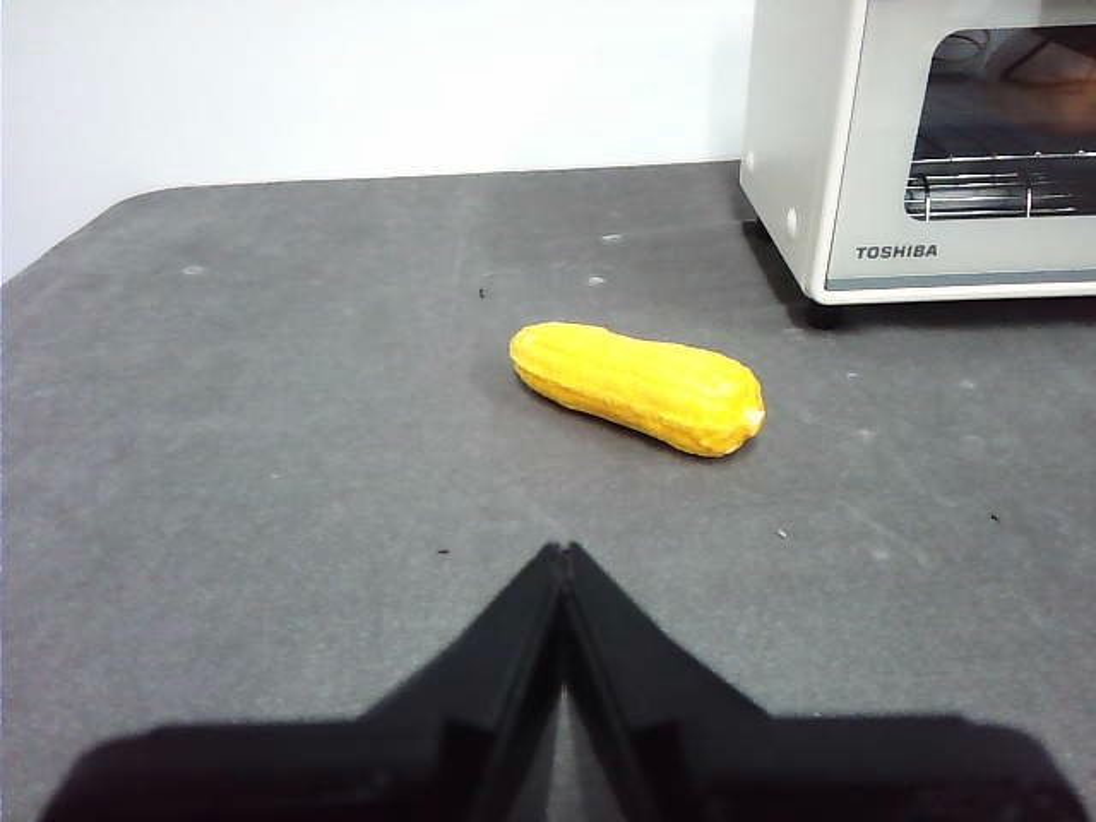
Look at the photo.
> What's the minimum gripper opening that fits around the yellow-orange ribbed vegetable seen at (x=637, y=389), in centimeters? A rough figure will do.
4 centimeters.
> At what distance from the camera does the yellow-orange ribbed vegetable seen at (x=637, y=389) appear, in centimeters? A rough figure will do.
34 centimeters.
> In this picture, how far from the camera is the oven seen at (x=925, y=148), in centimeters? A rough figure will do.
38 centimeters.
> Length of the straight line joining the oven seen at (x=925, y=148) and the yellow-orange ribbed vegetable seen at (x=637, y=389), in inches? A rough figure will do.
7 inches.
